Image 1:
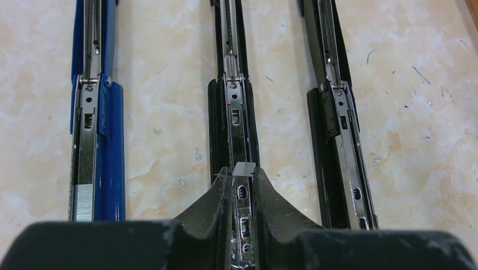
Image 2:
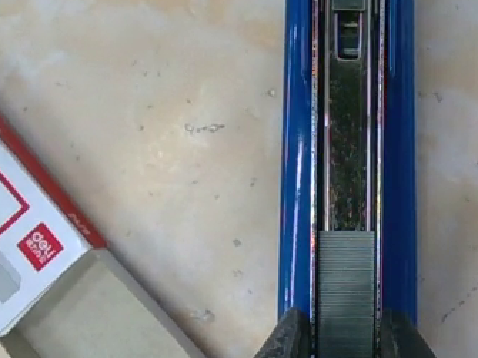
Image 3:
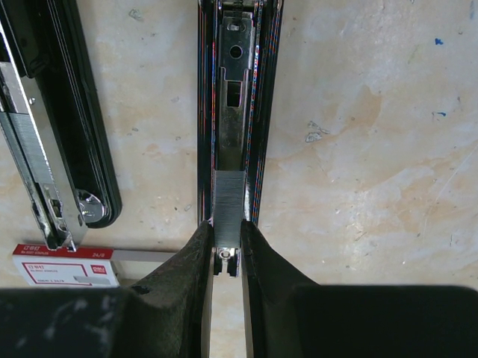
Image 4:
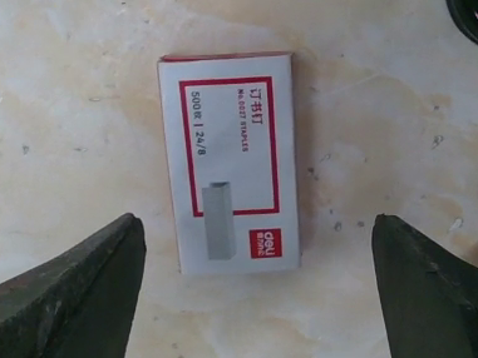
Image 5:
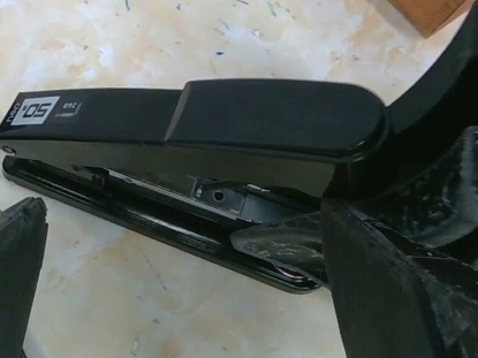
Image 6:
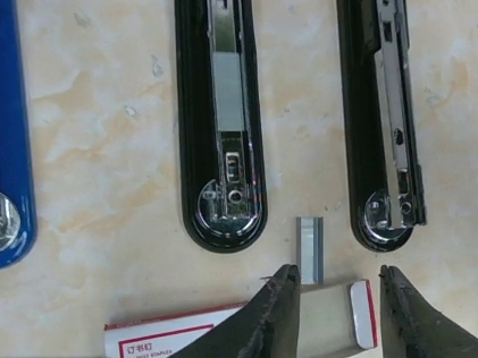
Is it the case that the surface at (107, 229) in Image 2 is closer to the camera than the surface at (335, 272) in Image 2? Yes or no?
no

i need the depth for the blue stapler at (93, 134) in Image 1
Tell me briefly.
0.187 m or so.

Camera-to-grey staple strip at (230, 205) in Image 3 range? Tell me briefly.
Somewhere near 0.136 m.

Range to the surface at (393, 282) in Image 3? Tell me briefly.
0.231 m from the camera.

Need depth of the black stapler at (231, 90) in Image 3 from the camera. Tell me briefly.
Maybe 0.123 m.

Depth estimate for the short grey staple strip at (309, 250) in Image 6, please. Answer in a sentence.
The short grey staple strip at (309, 250) in Image 6 sits about 0.260 m away.

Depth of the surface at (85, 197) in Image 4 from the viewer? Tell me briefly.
Around 0.183 m.

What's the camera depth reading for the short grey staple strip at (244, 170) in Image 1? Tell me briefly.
Close to 0.157 m.

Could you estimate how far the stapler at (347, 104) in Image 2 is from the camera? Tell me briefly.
0.130 m, roughly.

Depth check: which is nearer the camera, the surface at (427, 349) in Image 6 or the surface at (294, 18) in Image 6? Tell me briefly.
Should be the surface at (427, 349) in Image 6.

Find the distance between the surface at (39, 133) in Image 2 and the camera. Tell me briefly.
Estimated at 0.200 m.

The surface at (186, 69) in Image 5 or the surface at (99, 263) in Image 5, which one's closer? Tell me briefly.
the surface at (99, 263) in Image 5

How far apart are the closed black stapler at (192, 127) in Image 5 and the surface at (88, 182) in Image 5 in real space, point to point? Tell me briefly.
0.081 m

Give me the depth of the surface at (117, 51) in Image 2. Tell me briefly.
Depth: 0.195 m.

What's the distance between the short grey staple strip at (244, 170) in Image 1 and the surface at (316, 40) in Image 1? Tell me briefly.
About 0.137 m, straight-line.

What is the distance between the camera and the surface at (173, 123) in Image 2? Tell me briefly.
Depth: 0.187 m.

